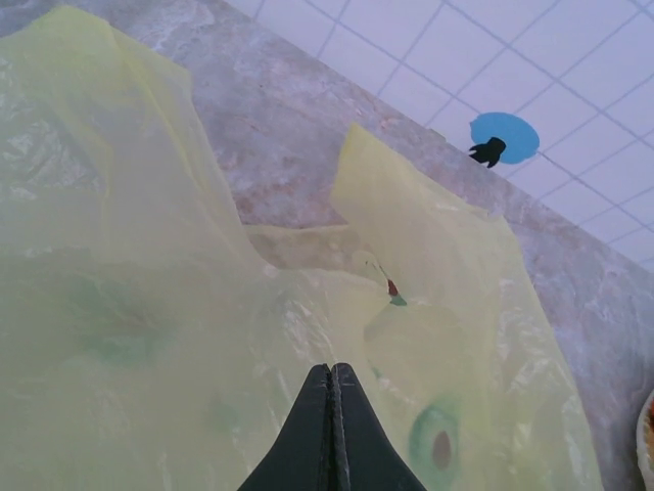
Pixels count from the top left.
closer one (the spot at pixel (360, 284), the spot at pixel (554, 87)): the spot at pixel (360, 284)
extra depth of the spot at pixel (570, 349) over the spot at pixel (54, 26): 4.9 inches
distance from camera to the spot at pixel (301, 47): 16.8 inches
distance the spot at pixel (554, 87) to the spot at pixel (570, 349): 10.5 inches
distance camera to the spot at pixel (85, 265): 8.7 inches
the spot at pixel (156, 475) range from camera: 7.6 inches
direct distance the spot at pixel (360, 284)–the spot at pixel (156, 475): 6.9 inches
